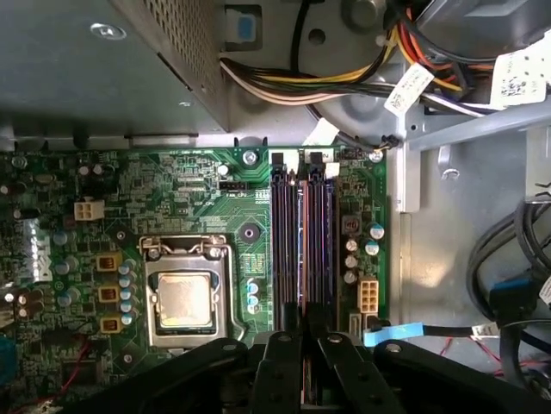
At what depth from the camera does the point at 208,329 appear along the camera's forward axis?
200mm

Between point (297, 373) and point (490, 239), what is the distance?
17.8 centimetres

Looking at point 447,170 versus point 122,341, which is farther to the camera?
point 122,341

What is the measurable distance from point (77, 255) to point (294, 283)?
12.8 cm

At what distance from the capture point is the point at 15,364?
203 millimetres

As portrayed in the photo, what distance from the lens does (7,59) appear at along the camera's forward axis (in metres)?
0.080

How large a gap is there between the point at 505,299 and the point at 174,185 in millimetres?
211

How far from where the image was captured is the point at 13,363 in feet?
0.661

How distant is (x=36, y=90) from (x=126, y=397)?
0.307 feet

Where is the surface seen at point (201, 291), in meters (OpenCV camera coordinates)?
(-0.043, 0.046, 0.197)

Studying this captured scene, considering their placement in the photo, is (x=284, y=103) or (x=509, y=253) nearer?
(x=284, y=103)

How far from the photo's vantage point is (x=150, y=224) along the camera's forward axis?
197 millimetres

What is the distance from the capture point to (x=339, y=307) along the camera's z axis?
0.197 m

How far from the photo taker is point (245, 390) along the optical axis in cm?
10.4

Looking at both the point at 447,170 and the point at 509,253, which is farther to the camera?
the point at 509,253

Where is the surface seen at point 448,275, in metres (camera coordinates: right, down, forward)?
(0.112, 0.042, 0.219)

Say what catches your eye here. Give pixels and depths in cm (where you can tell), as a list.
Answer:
- blue ribbon cable (391,332)
- processor socket (184,298): 19.7 cm

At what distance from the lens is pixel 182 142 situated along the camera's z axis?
197mm
